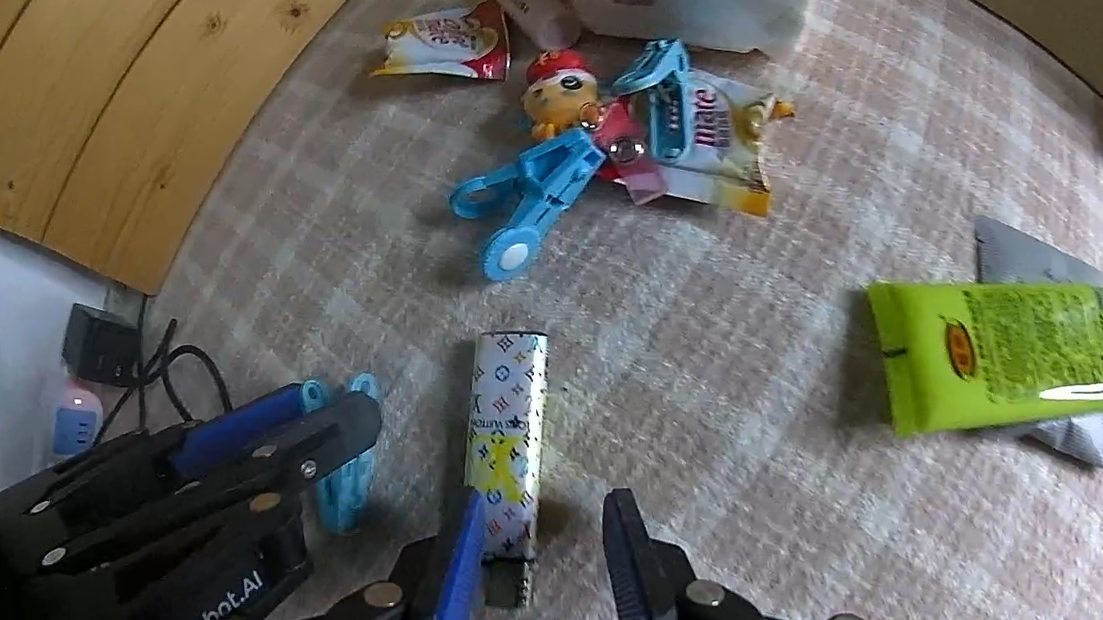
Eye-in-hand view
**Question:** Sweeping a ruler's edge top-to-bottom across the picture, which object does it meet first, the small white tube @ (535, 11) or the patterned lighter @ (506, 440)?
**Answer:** the small white tube

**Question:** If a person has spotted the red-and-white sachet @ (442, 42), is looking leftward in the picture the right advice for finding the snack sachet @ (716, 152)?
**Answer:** no

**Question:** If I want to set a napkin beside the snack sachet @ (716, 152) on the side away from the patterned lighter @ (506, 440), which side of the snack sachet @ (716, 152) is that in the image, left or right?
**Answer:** right

